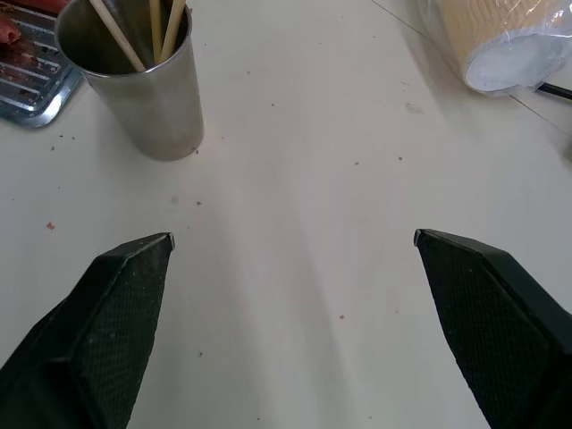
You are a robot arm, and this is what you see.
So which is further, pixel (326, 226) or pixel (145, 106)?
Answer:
pixel (326, 226)
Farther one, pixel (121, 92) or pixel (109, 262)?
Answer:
pixel (121, 92)
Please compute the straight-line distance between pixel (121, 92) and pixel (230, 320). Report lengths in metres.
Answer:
0.137 m
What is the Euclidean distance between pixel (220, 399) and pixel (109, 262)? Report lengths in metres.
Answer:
0.141 m
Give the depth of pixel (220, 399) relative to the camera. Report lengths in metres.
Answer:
0.184 m
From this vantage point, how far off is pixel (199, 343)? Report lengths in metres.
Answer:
0.195 m
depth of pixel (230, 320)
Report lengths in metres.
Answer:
0.202 m
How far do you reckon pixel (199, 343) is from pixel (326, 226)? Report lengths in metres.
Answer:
0.104 m
